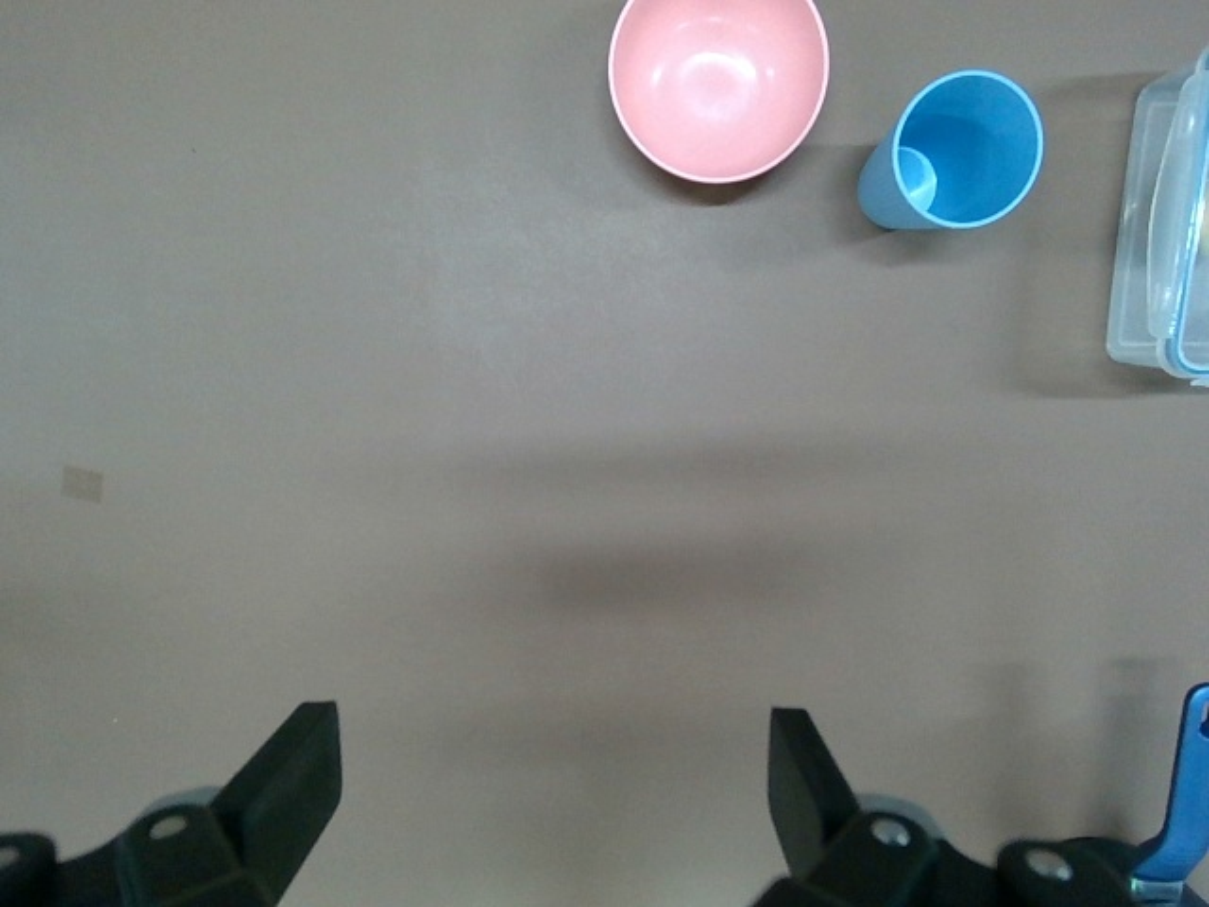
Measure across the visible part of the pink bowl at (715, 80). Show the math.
Physical size ≈ 13.4 cm
Edge pixels: (611, 91), (824, 91)
Apparent size = 824 - 611 = 213 px
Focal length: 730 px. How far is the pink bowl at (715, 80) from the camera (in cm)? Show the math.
Distance = focal length × physical size / apparent size = 730 × 13.4 / 213 = 45.9 cm
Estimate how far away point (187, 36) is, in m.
0.502
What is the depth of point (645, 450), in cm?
54.3
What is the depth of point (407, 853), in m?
0.598
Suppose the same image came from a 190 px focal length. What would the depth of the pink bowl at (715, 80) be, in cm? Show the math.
Distance = focal length × physical size / apparent size = 190 × 13.4 / 213 = 12.0 cm
